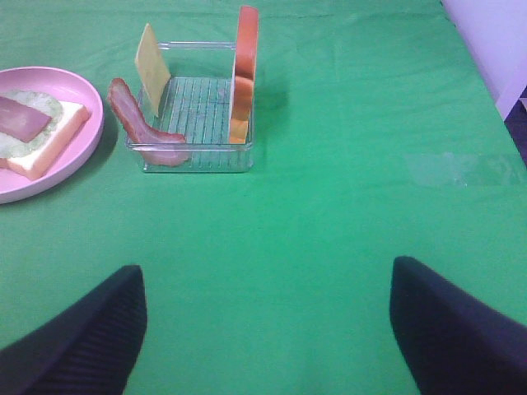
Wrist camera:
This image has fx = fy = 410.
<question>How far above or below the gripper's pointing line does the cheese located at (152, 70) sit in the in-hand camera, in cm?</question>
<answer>up 2.0 centimetres</answer>
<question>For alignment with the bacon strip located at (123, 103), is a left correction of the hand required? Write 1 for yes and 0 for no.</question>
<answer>1</answer>
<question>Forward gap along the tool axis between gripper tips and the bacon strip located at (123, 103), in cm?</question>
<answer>about 32.6 centimetres</answer>
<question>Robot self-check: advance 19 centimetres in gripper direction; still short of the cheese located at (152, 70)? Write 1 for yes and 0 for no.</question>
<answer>1</answer>
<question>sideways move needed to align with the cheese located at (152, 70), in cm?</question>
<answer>left 12.8 centimetres</answer>
